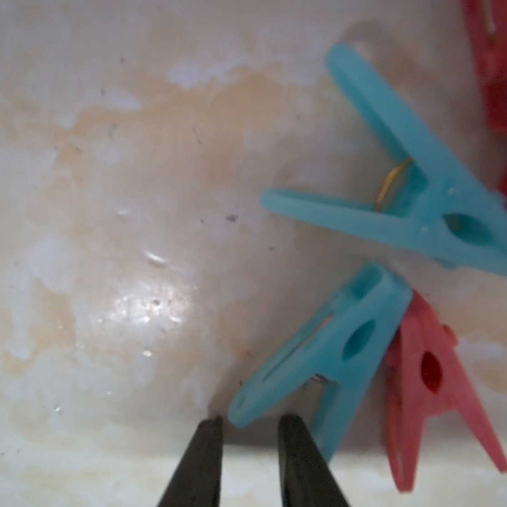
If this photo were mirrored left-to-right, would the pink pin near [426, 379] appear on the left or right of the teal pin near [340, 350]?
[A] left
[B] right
A
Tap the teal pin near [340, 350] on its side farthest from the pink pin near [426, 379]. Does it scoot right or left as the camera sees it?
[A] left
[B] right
B
